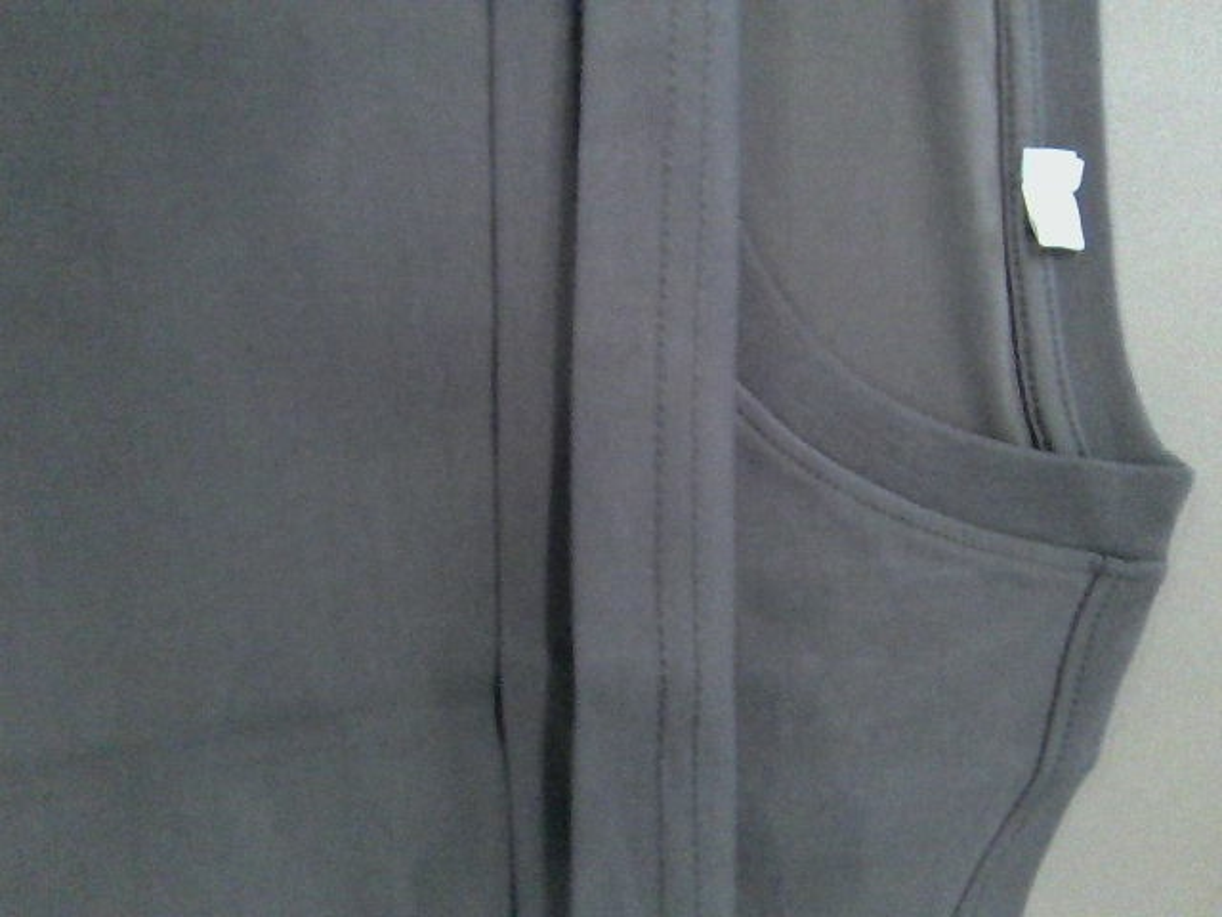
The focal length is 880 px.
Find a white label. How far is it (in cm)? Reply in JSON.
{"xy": [1051, 170], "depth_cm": 16.9}
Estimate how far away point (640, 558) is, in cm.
14.9
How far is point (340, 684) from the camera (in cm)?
14.3
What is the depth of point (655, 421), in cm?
15.0
